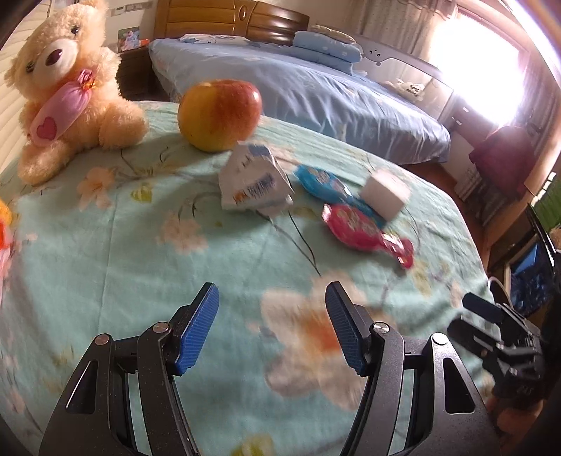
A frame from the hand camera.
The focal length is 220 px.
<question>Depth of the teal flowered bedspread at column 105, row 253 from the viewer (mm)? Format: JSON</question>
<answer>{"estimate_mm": 124}</answer>
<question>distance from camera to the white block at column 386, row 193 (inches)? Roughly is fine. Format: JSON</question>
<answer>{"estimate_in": 7}</answer>
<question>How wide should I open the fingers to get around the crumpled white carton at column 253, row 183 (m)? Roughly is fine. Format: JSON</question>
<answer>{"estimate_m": 0.06}</answer>
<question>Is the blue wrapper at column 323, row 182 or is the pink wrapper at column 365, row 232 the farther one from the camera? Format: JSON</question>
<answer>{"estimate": "blue wrapper"}</answer>
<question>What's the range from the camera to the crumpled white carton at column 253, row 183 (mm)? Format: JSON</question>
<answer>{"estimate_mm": 159}</answer>
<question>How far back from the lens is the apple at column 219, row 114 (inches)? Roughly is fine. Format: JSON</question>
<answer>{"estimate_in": 7}</answer>
